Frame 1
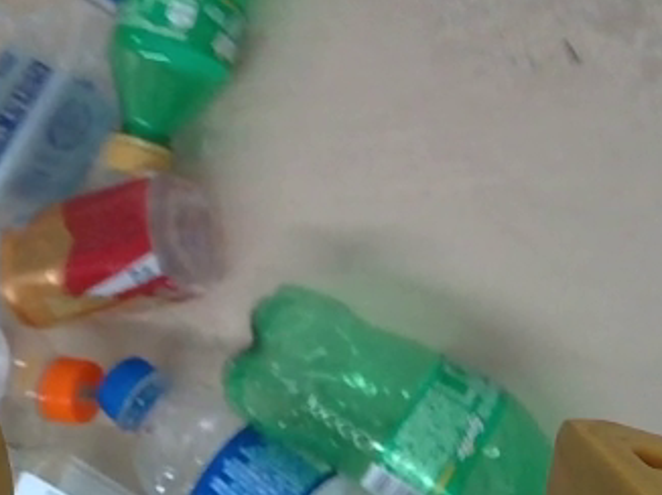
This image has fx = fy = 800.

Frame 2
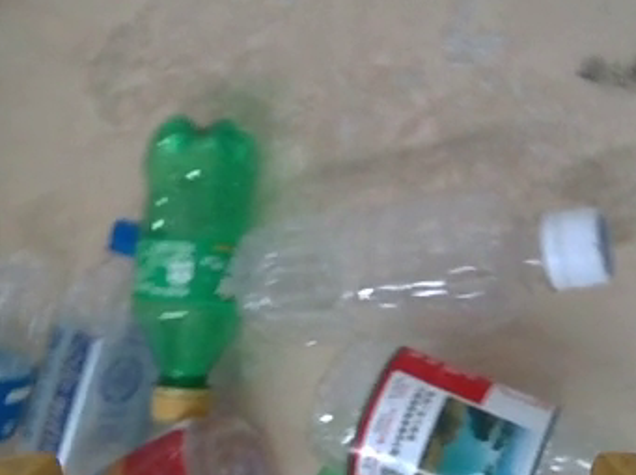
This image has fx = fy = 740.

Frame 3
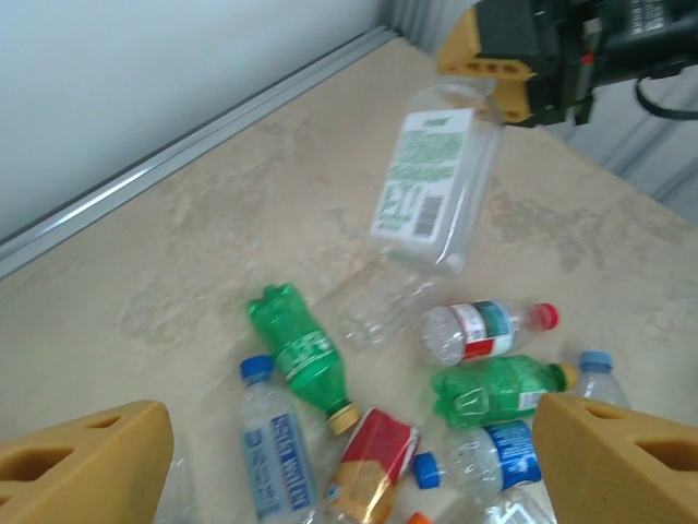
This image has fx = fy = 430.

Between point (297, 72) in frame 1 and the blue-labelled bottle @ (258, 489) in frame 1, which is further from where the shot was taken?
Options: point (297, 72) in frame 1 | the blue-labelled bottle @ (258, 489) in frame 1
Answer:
point (297, 72) in frame 1
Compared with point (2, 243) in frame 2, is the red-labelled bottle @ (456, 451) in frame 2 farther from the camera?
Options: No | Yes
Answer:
No
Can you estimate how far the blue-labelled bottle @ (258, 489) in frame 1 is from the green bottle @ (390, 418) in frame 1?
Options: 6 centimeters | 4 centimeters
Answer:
6 centimeters
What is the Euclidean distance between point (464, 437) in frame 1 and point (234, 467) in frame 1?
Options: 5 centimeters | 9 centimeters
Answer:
9 centimeters
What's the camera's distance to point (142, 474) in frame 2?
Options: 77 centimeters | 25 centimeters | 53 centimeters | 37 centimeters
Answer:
37 centimeters
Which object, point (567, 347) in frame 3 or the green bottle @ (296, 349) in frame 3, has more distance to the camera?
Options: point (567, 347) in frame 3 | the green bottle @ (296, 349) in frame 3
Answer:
point (567, 347) in frame 3
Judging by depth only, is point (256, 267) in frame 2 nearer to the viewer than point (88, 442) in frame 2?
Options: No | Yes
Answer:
Yes
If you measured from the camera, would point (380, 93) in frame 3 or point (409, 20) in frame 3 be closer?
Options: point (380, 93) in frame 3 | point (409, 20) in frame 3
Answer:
point (380, 93) in frame 3
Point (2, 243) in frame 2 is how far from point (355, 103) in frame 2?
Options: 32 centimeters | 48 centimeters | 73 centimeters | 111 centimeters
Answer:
32 centimeters
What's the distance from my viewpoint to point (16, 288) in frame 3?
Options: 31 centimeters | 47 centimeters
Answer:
47 centimeters
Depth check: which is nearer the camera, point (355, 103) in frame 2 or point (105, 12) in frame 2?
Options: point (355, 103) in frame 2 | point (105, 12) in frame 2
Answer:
point (355, 103) in frame 2
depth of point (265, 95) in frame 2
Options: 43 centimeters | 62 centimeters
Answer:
43 centimeters
